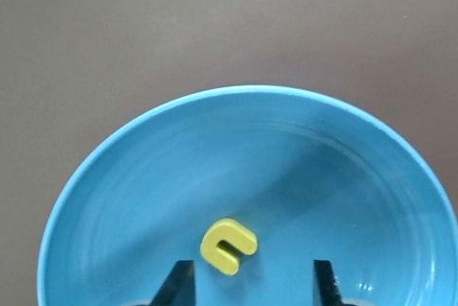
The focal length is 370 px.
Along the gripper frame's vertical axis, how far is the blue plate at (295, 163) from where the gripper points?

Up: 4.9 cm.

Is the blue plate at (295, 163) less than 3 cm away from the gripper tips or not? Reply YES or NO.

NO.

